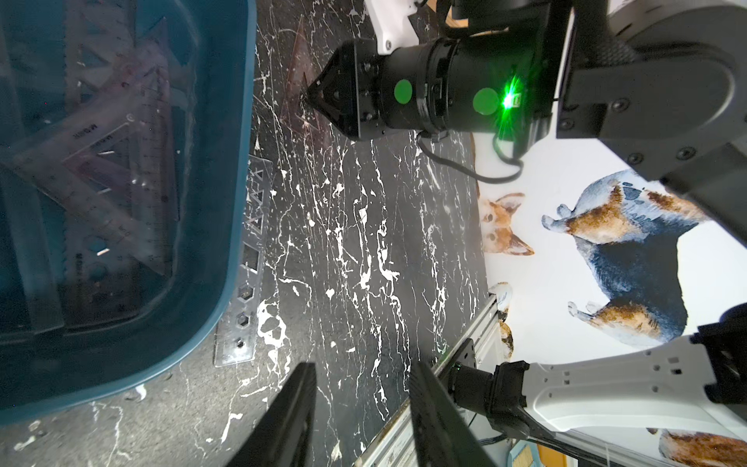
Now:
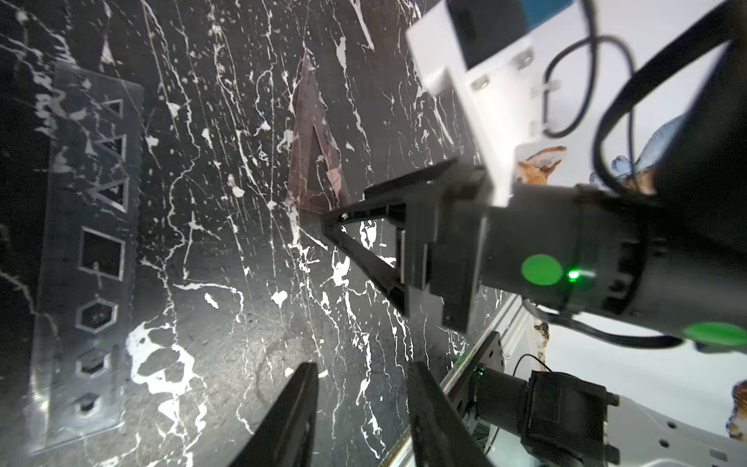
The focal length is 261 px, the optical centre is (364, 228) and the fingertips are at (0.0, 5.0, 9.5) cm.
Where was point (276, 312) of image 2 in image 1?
[328, 303]
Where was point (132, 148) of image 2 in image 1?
[266, 197]
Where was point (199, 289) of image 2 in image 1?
[290, 282]
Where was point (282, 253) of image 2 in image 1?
[332, 264]
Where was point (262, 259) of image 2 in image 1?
[322, 267]
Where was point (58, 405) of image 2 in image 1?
[228, 341]
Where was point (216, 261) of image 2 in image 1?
[299, 266]
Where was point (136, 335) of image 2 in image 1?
[261, 307]
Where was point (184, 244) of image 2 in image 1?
[285, 254]
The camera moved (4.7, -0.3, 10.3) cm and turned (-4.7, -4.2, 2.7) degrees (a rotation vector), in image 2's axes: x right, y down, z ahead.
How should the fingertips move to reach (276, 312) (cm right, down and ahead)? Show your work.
In image 1: (328, 303)
Lens distortion: small
Corrected for the turn = (328, 303) rotated by (4.7, 4.2, -2.7) degrees = (351, 281)
Parallax in x = 351 - 276 = 75 px
Pixels from centre = 351 - 364 = -13 px
Depth = (focal length × move right - pixels from centre × move ahead) / parallax = (261 × 4.7 - (-13) × 10.3) / 75 = (1226.7 - (-133.9)) / 75 = 1360.6 / 75 = 18.1 cm
Right of the camera ≈ -6.1 cm
Down from the camera ≈ 5.5 cm
From the fingertips = (right, down, depth) - fingertips = (-6.1, 5.5, 18.1) - (0.0, 5.0, 9.5) = (-6.1, 0.5, 8.6) cm
Would closing now pinch that exact spot? no
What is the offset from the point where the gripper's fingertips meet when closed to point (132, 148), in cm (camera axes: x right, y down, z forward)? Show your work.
In image 1: (266, 197)
Lens distortion: small
Corrected for the turn = (266, 197) rotated by (4.7, 4.2, -2.7) degrees = (284, 180)
Parallax in x = 284 - 132 = 152 px
Pixels from centre = 284 - 364 = -80 px
Depth = (focal length × move right - pixels from centre × move ahead) / parallax = (261 × 4.7 - (-80) × 10.3) / 152 = (1226.7 - (-824)) / 152 = 2050.7 / 152 = 13.5 cm
Right of the camera ≈ -12.0 cm
Down from the camera ≈ -3.9 cm
From the fingertips = (right, down, depth) - fingertips = (-12.0, -3.9, 13.5) - (0.0, 5.0, 9.5) = (-12.0, -8.9, 4.0) cm
Would closing now pinch that exact spot? no
